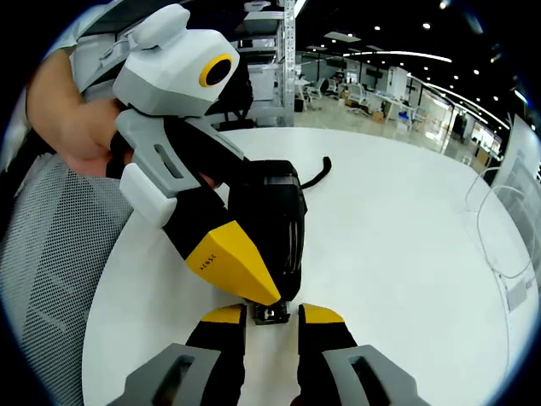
By my estimate, the point at (150, 127) is 7.5 centimetres from the camera.
The camera's distance to the case at (270, 216) comes out to 10.1 centimetres.
Depth-wise, of the point at (351, 121) and the point at (286, 321), the nearer is the point at (286, 321).
Of the point at (163, 333) and the point at (188, 256), nearest the camera position is the point at (188, 256).
The point at (245, 269) sits 7.3 centimetres from the camera.
Going straight from the case at (270, 216) to the point at (188, 256) covers 5.0 centimetres.
